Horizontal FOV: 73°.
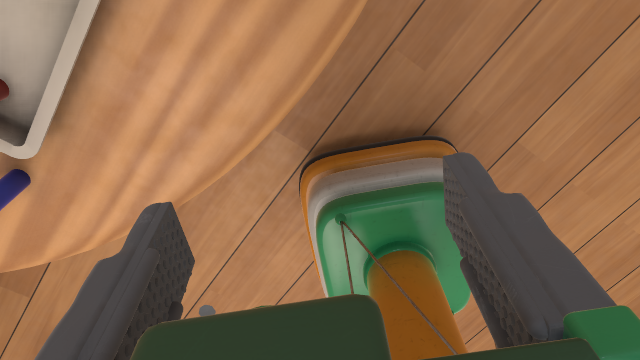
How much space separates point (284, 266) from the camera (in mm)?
1473

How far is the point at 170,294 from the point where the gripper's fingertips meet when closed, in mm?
55

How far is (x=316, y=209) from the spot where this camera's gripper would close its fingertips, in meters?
0.945

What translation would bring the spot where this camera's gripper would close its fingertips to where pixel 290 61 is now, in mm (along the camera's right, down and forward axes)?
(-24, -122, 248)

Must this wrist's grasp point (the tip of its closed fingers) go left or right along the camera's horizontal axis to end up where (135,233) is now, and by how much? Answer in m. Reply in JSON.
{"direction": "left", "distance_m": 0.055}

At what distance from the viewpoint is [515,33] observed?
1.127 metres

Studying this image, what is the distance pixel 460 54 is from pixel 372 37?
0.786ft

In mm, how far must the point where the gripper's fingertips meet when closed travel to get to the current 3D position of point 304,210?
1057

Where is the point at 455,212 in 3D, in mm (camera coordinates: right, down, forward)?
(44, 11, 143)

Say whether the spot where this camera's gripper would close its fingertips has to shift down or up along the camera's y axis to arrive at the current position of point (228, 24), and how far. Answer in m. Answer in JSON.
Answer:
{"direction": "up", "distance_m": 0.150}

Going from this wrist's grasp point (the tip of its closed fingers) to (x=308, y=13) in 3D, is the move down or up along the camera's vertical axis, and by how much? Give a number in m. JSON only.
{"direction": "up", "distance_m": 0.159}

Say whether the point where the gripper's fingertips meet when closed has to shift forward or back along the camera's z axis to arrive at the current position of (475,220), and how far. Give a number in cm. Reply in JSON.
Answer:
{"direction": "back", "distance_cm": 4.2}

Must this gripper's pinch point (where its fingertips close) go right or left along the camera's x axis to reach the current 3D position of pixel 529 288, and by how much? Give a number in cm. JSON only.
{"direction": "right", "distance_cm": 4.7}

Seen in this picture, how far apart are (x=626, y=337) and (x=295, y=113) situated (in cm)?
116.3

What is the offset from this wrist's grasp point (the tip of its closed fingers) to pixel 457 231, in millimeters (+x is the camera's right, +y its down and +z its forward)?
(48, 5, -17)

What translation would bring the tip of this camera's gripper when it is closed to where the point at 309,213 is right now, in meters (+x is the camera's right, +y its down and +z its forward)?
(-0.024, 0.074, 0.958)

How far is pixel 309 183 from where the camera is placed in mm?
1167

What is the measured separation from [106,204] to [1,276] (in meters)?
1.320

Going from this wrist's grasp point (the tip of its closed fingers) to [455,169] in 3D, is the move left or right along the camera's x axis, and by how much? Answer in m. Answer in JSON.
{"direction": "right", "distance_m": 0.046}

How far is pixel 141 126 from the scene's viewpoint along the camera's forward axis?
432 millimetres
